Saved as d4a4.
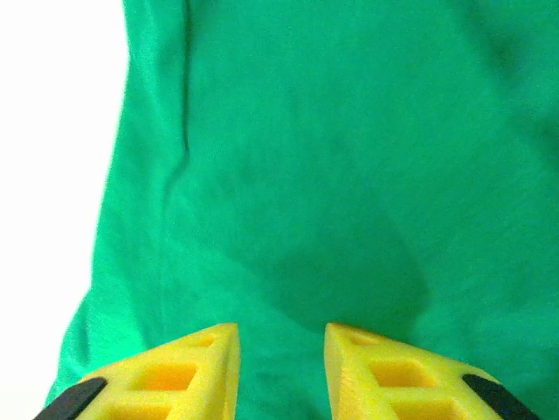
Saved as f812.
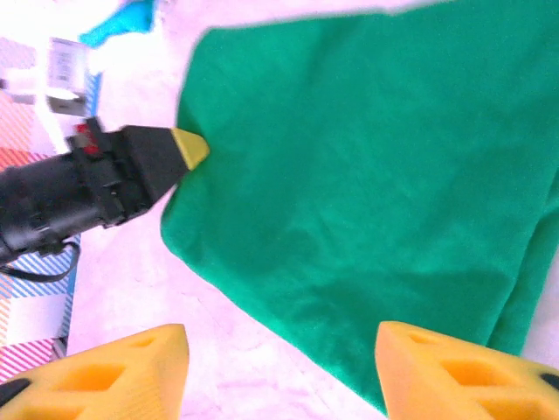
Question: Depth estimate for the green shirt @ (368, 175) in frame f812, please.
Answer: Approx. 0.197 m

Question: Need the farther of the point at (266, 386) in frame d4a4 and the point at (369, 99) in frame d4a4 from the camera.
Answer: The point at (266, 386) in frame d4a4

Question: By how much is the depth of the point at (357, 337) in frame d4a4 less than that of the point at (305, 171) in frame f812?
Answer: 0.143 m

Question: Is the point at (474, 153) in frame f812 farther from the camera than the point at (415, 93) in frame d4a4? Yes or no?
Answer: Yes

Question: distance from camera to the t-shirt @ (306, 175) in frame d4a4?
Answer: Approx. 0.089 m

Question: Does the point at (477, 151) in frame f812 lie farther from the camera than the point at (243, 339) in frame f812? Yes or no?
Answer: No

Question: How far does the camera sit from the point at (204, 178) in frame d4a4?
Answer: Approx. 0.099 m

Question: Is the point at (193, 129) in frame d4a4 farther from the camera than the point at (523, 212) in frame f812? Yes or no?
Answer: No

